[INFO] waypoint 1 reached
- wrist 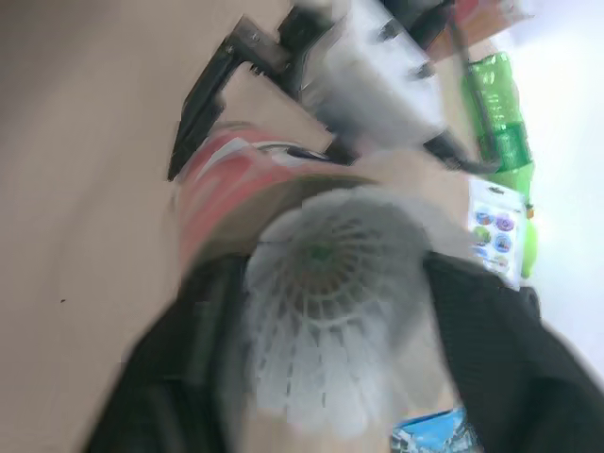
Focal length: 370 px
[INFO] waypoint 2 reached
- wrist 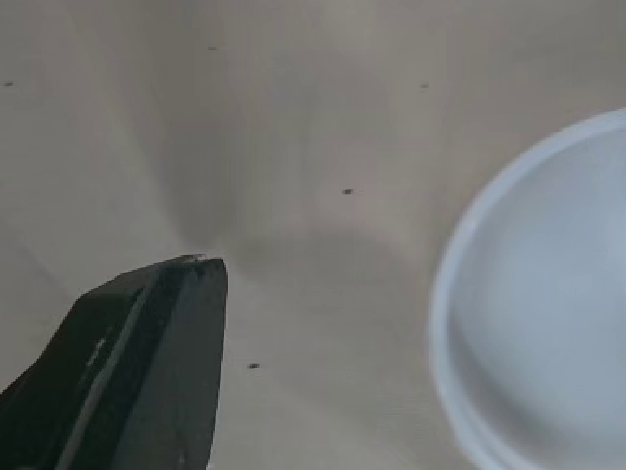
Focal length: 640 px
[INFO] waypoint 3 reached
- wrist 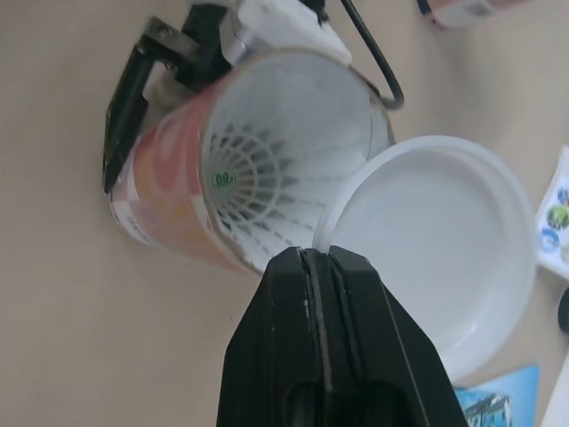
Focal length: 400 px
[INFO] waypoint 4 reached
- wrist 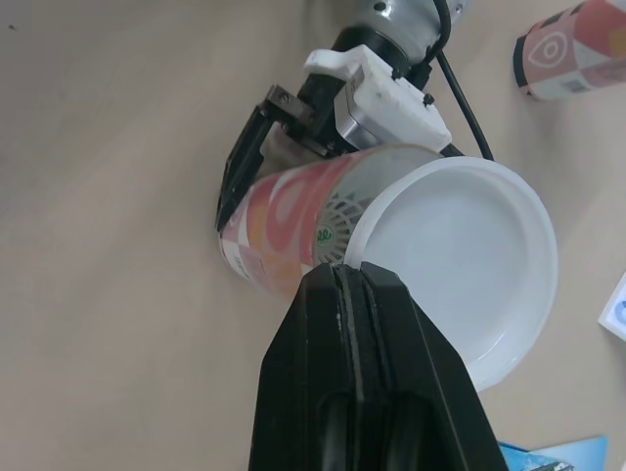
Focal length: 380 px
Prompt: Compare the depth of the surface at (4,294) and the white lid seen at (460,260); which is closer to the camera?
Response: white lid seen at (460,260)

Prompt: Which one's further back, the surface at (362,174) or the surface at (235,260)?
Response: surface at (235,260)

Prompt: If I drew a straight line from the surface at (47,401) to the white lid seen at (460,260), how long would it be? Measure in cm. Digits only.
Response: 21.9

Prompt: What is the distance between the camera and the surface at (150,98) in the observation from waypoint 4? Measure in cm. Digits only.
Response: 21.0

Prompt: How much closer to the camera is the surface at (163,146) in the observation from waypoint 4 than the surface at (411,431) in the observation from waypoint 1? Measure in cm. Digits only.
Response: 10.8

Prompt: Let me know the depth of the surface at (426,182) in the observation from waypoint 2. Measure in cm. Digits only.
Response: 9.8

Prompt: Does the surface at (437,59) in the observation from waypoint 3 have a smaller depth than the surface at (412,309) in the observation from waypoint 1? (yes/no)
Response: no

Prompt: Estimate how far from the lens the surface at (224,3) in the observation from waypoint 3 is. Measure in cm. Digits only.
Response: 15.2

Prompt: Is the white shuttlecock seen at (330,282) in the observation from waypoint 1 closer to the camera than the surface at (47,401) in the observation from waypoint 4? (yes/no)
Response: yes

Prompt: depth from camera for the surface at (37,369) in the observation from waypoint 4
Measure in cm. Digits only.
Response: 19.8

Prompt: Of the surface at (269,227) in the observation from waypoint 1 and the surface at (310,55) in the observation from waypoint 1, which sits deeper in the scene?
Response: surface at (310,55) in the observation from waypoint 1

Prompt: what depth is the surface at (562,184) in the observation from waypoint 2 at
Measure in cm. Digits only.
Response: 9.7

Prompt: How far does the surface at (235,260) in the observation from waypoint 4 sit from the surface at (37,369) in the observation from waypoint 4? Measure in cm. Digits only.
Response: 11.6

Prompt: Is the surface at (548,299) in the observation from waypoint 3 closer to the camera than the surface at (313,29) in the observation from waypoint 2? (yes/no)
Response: no

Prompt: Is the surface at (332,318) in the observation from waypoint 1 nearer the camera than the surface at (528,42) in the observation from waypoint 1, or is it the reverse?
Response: surface at (332,318) in the observation from waypoint 1

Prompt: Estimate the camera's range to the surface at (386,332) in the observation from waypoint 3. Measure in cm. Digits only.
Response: 6.4

